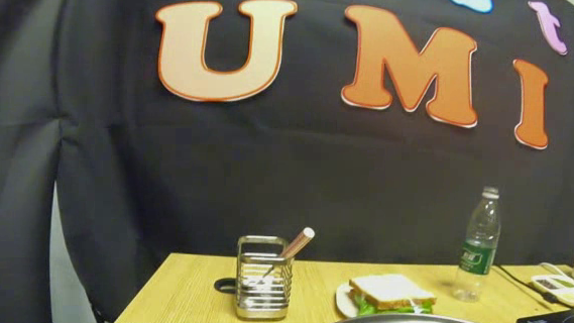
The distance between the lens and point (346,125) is 0.712m.
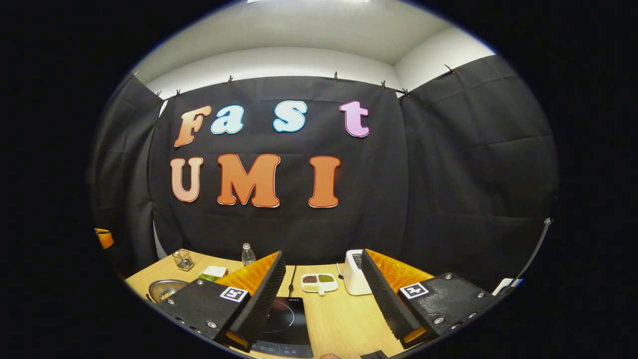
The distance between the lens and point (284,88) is 0.860m.
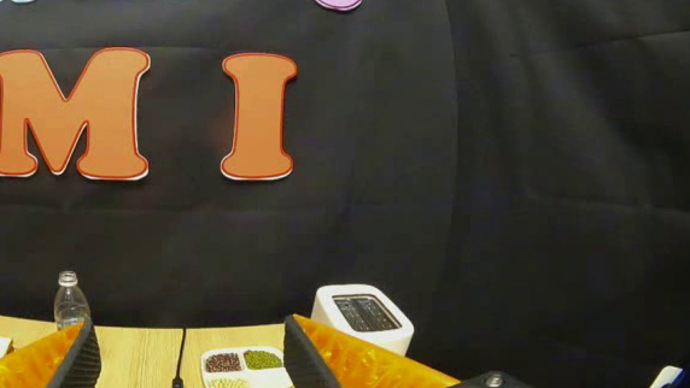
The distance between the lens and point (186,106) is 0.729m.
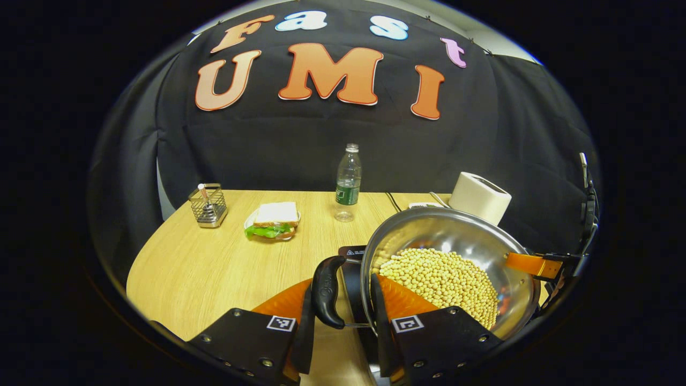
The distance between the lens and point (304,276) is 0.277m.
